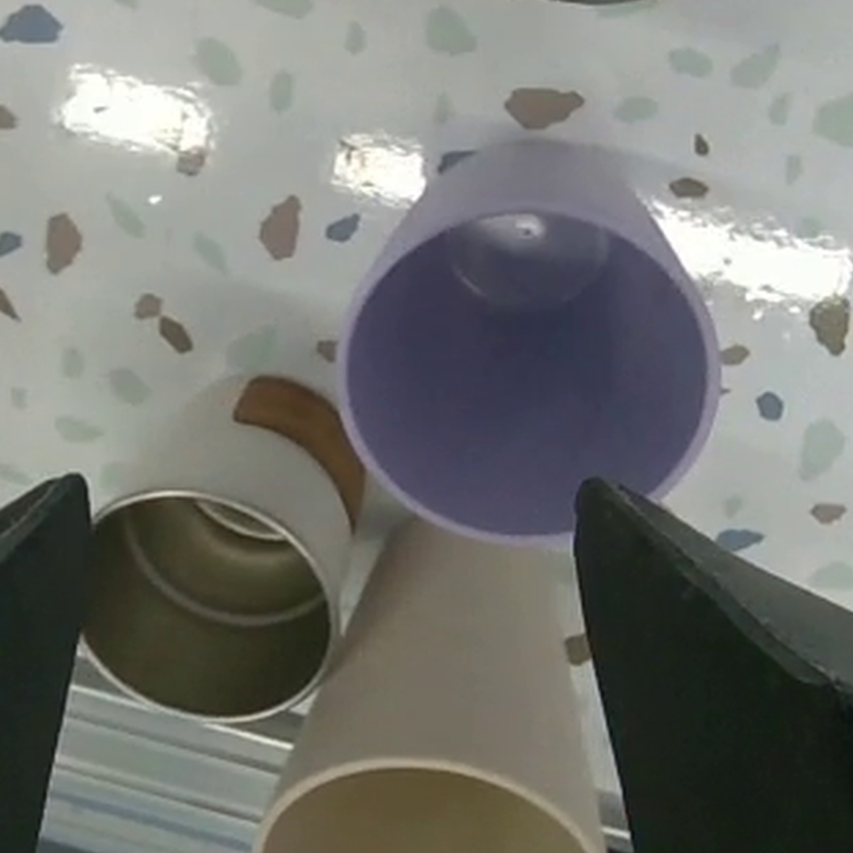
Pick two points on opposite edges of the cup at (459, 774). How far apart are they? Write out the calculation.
True span ≈ 7.2 cm
Opposite edges: (301, 735), (596, 809)
Apparent span = √((596 − 301)² + (809 − 735)²) = 304 px
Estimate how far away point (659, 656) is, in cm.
11.0
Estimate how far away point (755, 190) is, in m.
0.300
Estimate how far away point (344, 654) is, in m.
0.296
